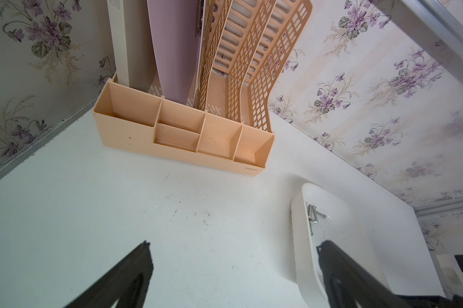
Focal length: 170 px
Q1. Which way should the end effector shift to line up with the peach file organiser located at x=180, y=157, left or right? Use a full sentence.
A1. Relative to my fingers, the peach file organiser located at x=180, y=157 is on my left.

Q2. camera to the peach file organiser located at x=180, y=157 distance pls
Use a full sentence.
A2. The camera depth at the peach file organiser located at x=180, y=157 is 35.9cm.

